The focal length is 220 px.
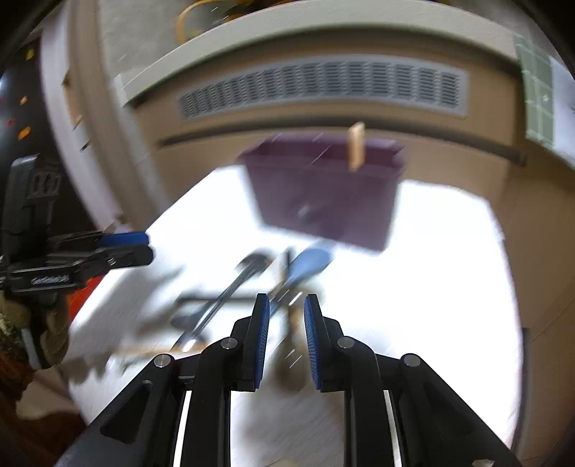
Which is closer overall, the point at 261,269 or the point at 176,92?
the point at 261,269

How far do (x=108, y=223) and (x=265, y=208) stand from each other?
1907 mm

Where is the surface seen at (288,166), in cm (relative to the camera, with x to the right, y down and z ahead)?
(0.2, -7.8, 21.4)

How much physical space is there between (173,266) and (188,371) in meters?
0.248

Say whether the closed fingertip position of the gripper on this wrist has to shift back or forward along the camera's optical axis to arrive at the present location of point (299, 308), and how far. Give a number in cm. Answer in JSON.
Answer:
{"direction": "forward", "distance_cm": 7.2}

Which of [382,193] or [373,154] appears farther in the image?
[373,154]

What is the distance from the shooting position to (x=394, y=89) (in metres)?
0.246

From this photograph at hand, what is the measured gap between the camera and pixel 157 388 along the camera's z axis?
49 millimetres

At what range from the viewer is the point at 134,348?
18.9 cm

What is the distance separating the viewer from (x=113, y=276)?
282mm

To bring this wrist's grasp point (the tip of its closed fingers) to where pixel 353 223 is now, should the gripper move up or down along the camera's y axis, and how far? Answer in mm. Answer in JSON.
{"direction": "up", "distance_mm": 58}

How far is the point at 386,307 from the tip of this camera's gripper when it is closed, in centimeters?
11.6

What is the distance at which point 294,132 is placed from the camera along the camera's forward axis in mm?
373

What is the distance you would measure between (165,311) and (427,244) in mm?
329

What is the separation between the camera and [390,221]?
0.209 meters

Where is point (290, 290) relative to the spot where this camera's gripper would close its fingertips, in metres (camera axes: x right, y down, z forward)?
(0.003, 0.011, 0.089)

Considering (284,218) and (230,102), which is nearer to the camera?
(284,218)

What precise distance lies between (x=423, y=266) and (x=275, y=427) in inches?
8.63

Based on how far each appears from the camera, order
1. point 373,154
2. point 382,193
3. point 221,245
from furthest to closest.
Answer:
point 221,245 > point 373,154 > point 382,193

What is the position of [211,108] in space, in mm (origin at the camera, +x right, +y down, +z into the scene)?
(-158, -287, 387)

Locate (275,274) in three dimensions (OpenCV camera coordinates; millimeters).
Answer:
(-12, 35, 244)

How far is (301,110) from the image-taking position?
335mm

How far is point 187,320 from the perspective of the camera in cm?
21.3

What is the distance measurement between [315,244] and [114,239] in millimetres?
227

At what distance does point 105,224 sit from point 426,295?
2104mm

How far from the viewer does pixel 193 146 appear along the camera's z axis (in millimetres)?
480

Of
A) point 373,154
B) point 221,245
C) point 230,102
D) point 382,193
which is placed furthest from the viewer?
point 230,102
